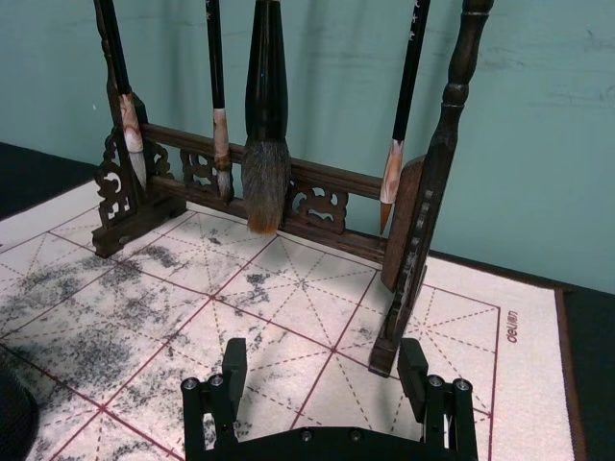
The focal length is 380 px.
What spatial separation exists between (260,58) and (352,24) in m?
0.140

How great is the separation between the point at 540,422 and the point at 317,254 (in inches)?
7.84

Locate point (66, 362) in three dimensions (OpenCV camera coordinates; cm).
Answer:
(-15.1, 8.4, 23.8)

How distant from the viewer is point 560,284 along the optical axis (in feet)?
1.041

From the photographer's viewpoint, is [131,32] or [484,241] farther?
[131,32]

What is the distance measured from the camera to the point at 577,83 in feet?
0.878

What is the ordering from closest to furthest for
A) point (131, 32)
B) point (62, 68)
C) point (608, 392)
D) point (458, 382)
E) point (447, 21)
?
point (458, 382) → point (608, 392) → point (447, 21) → point (131, 32) → point (62, 68)

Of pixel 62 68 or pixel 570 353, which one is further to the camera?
pixel 62 68

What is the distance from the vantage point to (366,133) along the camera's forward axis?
0.343 metres

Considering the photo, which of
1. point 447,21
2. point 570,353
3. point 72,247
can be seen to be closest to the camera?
point 570,353

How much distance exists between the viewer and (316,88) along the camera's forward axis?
0.342m

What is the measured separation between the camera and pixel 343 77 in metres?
0.328

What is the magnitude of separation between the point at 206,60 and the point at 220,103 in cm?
15.9

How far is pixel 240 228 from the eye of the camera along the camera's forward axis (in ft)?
1.226

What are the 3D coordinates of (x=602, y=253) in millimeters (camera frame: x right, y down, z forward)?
(246, 19, 311)

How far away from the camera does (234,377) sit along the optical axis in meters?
0.141

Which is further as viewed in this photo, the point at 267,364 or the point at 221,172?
the point at 221,172

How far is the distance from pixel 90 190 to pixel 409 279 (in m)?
0.378

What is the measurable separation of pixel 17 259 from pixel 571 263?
0.476 meters

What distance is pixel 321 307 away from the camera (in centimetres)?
28.6

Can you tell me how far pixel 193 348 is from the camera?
0.821 ft

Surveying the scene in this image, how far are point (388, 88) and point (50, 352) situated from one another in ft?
1.044

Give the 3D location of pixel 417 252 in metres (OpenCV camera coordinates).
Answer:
(0.066, 0.013, 0.222)
